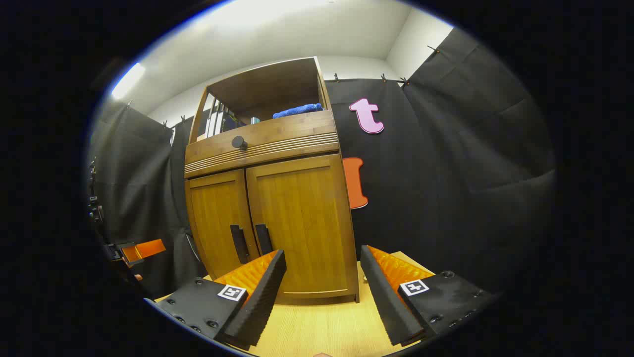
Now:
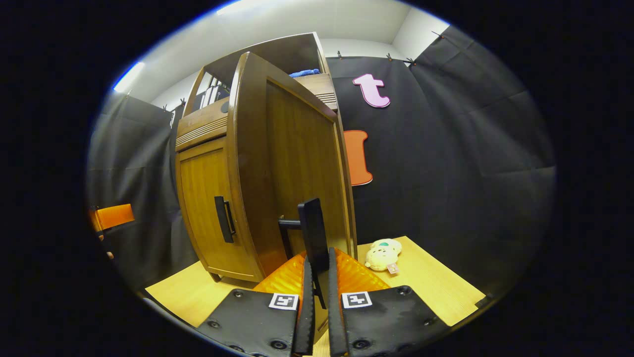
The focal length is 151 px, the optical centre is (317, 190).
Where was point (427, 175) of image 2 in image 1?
[418, 195]
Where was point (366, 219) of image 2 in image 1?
[364, 239]
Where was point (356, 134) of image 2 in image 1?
[353, 161]
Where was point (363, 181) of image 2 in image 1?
[360, 205]
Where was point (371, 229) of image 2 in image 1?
hidden
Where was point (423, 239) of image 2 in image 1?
[416, 253]
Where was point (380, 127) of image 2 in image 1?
[375, 153]
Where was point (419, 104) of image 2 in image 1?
[412, 127]
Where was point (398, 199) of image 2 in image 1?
[391, 218]
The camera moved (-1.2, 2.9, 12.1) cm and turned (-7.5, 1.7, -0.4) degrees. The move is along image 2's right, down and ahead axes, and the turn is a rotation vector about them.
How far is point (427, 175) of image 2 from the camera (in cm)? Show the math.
Same point in image 1: (418, 195)
Lens distortion: too large to triangulate
Depth by eye ≈ 62.7 cm
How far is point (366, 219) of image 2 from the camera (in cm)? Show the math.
Same point in image 1: (364, 239)
Lens distortion: too large to triangulate
Depth by eye ≈ 76.3 cm
